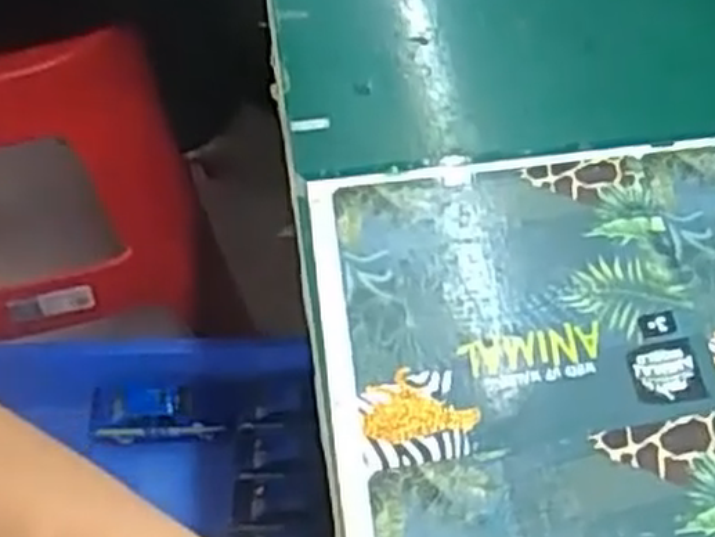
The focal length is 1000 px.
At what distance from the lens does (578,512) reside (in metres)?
0.37

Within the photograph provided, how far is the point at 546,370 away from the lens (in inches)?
15.91

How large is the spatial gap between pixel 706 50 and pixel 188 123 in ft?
2.73

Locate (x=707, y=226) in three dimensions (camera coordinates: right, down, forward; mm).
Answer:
(159, -19, 440)

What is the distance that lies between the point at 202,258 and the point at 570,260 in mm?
845

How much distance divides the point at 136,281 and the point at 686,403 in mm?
833

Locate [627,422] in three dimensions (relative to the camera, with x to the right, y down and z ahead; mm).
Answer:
(106, 61, 386)

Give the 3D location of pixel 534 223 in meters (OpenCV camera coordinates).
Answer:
(0.080, -0.020, 0.450)

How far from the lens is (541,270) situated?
433 mm

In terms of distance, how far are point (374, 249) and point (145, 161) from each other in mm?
642

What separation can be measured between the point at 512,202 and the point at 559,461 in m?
0.13

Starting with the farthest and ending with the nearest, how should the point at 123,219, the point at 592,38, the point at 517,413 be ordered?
the point at 123,219
the point at 592,38
the point at 517,413

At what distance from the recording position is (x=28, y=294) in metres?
1.13

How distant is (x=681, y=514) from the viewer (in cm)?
36.1

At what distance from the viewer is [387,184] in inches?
18.52

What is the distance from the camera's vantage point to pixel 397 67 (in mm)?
524

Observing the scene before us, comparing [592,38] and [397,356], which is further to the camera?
[592,38]

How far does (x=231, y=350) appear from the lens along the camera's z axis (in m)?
1.07

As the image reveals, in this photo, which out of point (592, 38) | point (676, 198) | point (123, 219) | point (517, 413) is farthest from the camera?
point (123, 219)

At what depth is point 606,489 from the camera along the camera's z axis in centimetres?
37.2

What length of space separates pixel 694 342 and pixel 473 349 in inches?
3.65

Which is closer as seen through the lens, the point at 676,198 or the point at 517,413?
the point at 517,413

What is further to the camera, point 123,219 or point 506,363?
point 123,219
